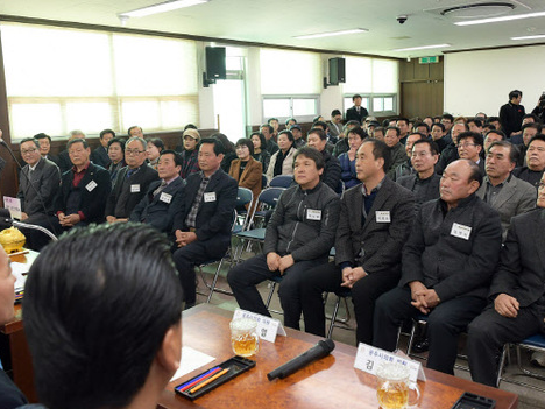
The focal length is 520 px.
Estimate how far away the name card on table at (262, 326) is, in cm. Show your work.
Edges: (232, 319), (286, 334)
True span parallel to the image plane ≈ 22.4 cm
Span in the image = √((286 − 232)² + (334 − 319)²) = 56 px
Distance = focal length × true span ÷ span in the image = 520 × 22.4 ÷ 56 = 208.0 cm
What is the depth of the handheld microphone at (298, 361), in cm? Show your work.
Edges: (270, 381), (333, 341)
True span parallel to the image plane ≈ 25.8 cm
Span in the image = √((333 − 270)² + (381 − 341)²) = 75 px
Distance = focal length × true span ÷ span in the image = 520 × 25.8 ÷ 75 = 178.9 cm
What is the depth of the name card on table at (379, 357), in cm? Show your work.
Edges: (355, 356), (425, 377)
True span parallel to the image plane ≈ 24.6 cm
Span in the image = √((425 − 355)² + (377 − 356)²) = 73 px
Distance = focal length × true span ÷ span in the image = 520 × 24.6 ÷ 73 = 175.2 cm
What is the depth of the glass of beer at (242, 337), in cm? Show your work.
Edges: (244, 318), (244, 357)
True span parallel to the image plane ≈ 14.4 cm
Span in the image = 357 − 318 = 39 px
Distance = focal length × true span ÷ span in the image = 520 × 14.4 ÷ 39 = 192.0 cm
